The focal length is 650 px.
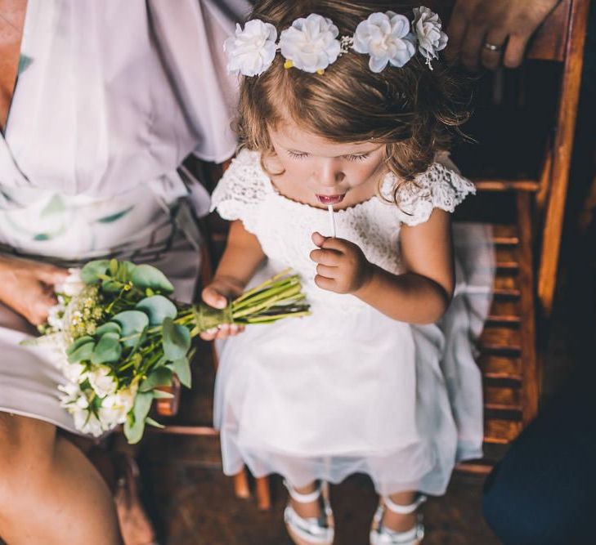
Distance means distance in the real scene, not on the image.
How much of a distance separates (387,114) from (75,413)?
2.49 feet

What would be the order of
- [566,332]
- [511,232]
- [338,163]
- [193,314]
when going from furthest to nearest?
[566,332] > [511,232] > [193,314] > [338,163]

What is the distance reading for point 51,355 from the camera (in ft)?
4.19

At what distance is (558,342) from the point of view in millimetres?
2010

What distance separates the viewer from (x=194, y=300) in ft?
5.16

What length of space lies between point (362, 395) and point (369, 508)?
1.80 ft

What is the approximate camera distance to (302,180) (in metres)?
1.12

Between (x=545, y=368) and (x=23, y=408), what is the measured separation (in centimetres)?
146

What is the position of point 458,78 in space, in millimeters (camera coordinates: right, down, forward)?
(268, -324, 1090)

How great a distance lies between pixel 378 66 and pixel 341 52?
2.8 inches

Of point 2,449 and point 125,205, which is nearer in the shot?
point 2,449

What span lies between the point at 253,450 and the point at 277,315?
355 mm

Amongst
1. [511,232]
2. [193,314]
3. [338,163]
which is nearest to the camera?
[338,163]

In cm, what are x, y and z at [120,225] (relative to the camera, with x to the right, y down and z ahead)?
(-37, -10, 138)

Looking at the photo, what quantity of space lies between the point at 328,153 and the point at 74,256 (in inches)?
25.8

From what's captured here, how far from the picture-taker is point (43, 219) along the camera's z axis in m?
1.33

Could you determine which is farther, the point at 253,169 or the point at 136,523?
the point at 136,523

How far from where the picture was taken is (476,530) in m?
1.65

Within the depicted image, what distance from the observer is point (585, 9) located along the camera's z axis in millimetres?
1099

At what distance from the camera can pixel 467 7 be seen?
3.69ft

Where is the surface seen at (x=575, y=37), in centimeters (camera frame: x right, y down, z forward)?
(48, -41, 113)

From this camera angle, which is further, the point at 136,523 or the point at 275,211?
the point at 136,523

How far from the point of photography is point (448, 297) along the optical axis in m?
1.24
